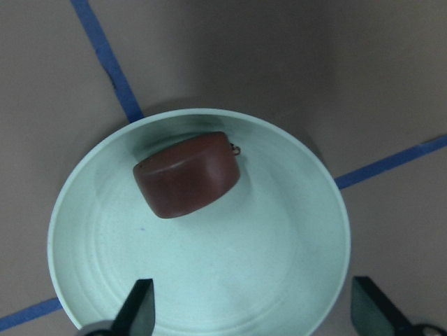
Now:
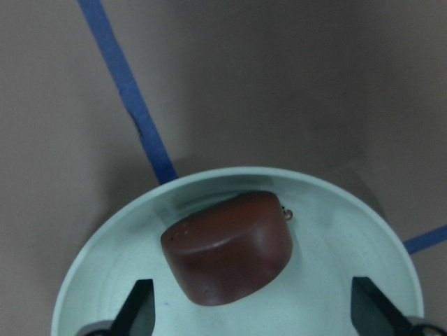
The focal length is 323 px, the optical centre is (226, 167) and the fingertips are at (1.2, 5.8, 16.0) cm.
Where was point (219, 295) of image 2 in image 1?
[177, 207]
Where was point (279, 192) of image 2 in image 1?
[230, 133]
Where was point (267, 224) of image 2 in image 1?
[215, 152]
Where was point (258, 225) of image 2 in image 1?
[208, 153]
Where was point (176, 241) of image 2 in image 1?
[143, 167]
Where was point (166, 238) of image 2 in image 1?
[136, 166]
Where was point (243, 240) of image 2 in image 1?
[195, 162]
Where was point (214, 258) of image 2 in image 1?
[171, 176]
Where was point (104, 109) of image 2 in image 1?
[83, 66]
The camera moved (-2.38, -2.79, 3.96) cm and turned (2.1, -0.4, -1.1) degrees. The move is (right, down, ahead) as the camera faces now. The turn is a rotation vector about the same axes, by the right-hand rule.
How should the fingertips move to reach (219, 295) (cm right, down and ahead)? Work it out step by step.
Match in image 1: (177, 207)
Lens distortion: small
With the camera's turn undone = (177, 207) rotated by (-2.1, 0.4, 1.1) degrees = (178, 218)
Shift in y = 218 - 295 = -77 px
Pixels from centre = 218 - 167 = 51 px
Depth = (focal length * move down - pixels from centre * move ahead) / shift = (323 * (-2.79) - 51 * 3.96) / (-77) = (-901.17 - 201.96) / (-77) = -1103.13 / (-77) = 14.3 cm
Right of the camera = (x - centre x) * depth / focal length = (219 - 226) * 14.3 / 323 = -0.3 cm
Down from the camera = (y - centre y) * depth / focal length = (295 - 167) * 14.3 / 323 = 5.7 cm
Offset = (right, down, depth) - fingertips = (-0.3, 5.7, 14.3) - (1.2, 5.8, 16.0) = (-1.5, -0.1, -1.7) cm
Between the fingers? yes
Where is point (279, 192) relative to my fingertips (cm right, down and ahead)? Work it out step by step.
Match in image 1: (230, 133)
Lens distortion: small
With the camera's turn undone = (230, 133) rotated by (-2.1, 0.4, 1.1) degrees = (233, 145)
Shift in y = 145 - 192 = -47 px
Pixels from centre = 145 - 167 = -22 px
Depth = (focal length * move down - pixels from centre * move ahead) / shift = (323 * (-2.79) - (-22) * 3.96) / (-47) = (-901.17 - (-87.12)) / (-47) = -814.05 / (-47) = 17.3 cm
Right of the camera = (x - centre x) * depth / focal length = (279 - 226) * 17.3 / 323 = 2.8 cm
Down from the camera = (y - centre y) * depth / focal length = (192 - 167) * 17.3 / 323 = 1.3 cm
Offset = (right, down, depth) - fingertips = (2.8, 1.3, 17.3) - (1.2, 5.8, 16.0) = (1.6, -4.5, 1.3) cm
Between the fingers? no
